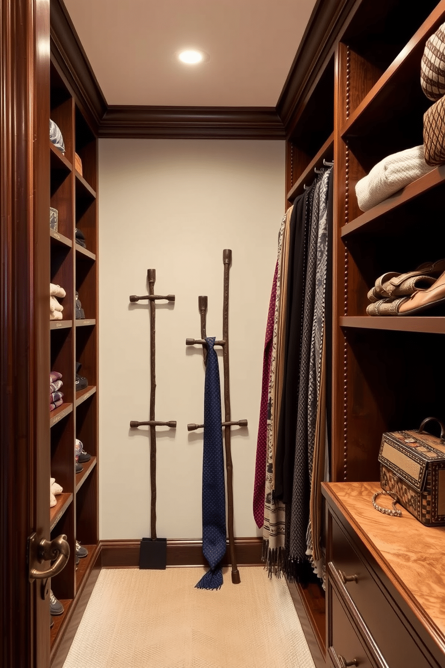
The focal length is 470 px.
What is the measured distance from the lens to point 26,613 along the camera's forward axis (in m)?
0.75

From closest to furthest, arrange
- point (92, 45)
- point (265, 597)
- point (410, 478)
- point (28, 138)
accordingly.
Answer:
point (28, 138)
point (410, 478)
point (92, 45)
point (265, 597)

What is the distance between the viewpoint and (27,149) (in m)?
0.74

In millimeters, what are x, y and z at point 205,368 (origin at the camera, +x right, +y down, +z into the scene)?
(-91, 186, 2549)

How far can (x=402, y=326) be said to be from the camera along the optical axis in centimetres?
107

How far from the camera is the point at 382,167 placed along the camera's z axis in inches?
44.8

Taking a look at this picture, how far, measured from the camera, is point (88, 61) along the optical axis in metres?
1.98

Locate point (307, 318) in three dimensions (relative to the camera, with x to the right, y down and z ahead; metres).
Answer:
(0.33, -0.06, 1.79)

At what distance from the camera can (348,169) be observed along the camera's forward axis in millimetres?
1502

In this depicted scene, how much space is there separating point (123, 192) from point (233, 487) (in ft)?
5.62

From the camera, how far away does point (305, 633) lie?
197cm

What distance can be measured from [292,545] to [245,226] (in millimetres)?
1597

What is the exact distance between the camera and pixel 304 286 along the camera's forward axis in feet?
6.25

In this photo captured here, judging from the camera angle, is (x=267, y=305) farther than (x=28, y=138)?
Yes

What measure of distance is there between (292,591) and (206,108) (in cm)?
245

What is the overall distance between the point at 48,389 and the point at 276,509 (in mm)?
1513

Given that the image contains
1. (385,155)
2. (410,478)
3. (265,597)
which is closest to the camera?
(410,478)

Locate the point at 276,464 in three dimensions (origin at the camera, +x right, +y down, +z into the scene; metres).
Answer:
(0.23, 0.55, 1.99)

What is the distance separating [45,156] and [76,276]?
1710 mm

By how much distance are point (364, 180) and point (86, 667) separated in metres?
1.99

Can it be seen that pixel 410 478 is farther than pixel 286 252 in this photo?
No

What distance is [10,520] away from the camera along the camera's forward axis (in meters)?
0.72
